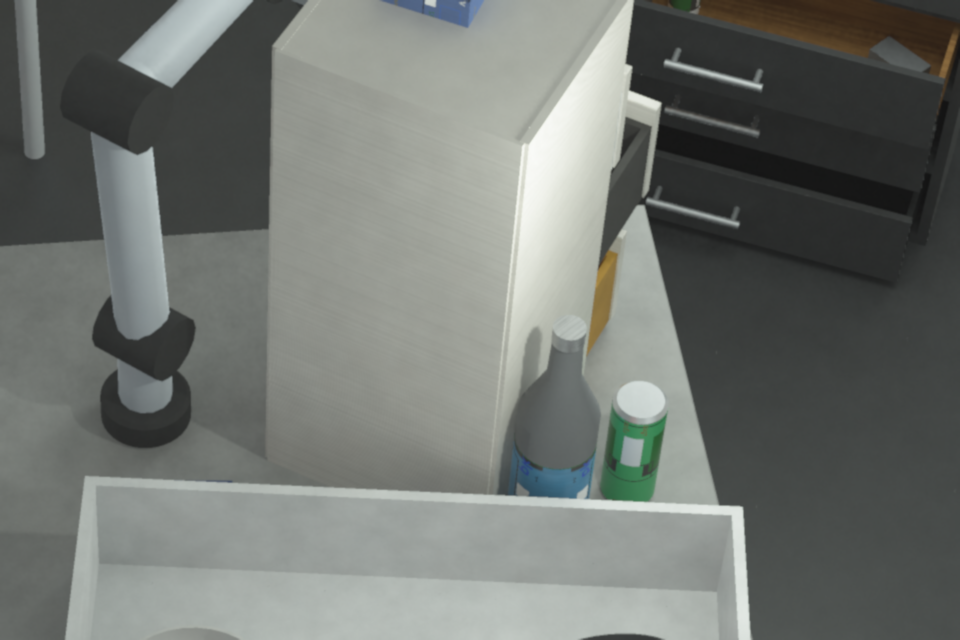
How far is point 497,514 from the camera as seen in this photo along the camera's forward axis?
112.22 inches

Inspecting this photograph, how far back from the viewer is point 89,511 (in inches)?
110.41

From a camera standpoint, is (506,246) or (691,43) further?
(691,43)

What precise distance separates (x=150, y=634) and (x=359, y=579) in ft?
0.729

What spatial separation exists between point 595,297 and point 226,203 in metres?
1.379

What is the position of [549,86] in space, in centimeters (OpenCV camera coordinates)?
(5.8, -19.4, 259.8)

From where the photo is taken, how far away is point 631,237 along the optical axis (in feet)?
10.623

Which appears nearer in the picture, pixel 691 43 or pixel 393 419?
pixel 393 419

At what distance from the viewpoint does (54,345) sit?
309.1 cm

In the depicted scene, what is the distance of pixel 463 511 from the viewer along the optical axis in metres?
2.848

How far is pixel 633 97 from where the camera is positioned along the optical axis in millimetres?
2995

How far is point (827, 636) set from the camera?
3910 millimetres

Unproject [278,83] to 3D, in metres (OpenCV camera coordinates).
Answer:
(-0.170, -0.200, 2.632)

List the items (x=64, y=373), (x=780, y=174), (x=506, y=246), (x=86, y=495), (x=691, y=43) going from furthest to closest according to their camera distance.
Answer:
(x=780, y=174)
(x=691, y=43)
(x=64, y=373)
(x=86, y=495)
(x=506, y=246)

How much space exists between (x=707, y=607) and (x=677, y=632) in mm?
42

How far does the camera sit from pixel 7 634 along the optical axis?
2.856 metres

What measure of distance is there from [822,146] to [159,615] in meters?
1.620
